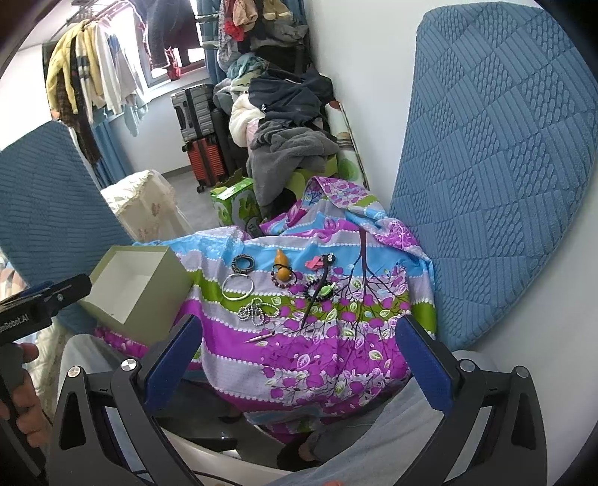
Comparing pixel <304, 316> and pixel <141, 166>, the smaller distance from the camera belongs to pixel <304, 316>.
The direct distance between pixel <141, 166> and pixel <477, 331> works out to 289.9 cm.
Measured from the camera, pixel <170, 130> is 185.2 cm away.
The distance between the camera and pixel <477, 331> comes out to 22.3 cm.
Comparing how far pixel <377, 253> and pixel <283, 376> are from the camera, the farther is pixel <377, 253>.
